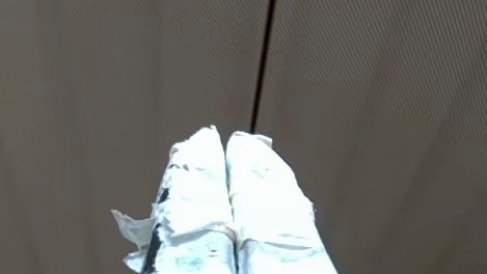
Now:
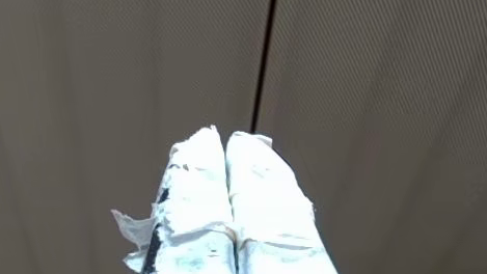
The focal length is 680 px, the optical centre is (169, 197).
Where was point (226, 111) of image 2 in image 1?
[226, 111]
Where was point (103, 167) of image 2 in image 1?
[103, 166]
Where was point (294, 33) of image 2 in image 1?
[293, 32]
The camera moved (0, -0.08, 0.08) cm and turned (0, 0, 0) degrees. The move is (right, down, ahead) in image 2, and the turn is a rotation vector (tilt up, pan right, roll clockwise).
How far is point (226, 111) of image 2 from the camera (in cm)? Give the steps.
Same point in image 1: (226, 111)
Lens distortion: small
Corrected for the turn = (226, 111) rotated by (0, 0, 0) degrees = (226, 111)
Disparity in x = 226 - 226 = 0 px, too small to triangulate
Depth by eye ~ 36.3 cm
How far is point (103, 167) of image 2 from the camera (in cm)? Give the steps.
Same point in image 1: (103, 166)
Lens distortion: small
Corrected for the turn = (103, 166) rotated by (0, 0, 0) degrees = (103, 166)
Disparity in y = 166 - 167 = -1 px, too small to triangulate
Depth by eye ~ 40.7 cm
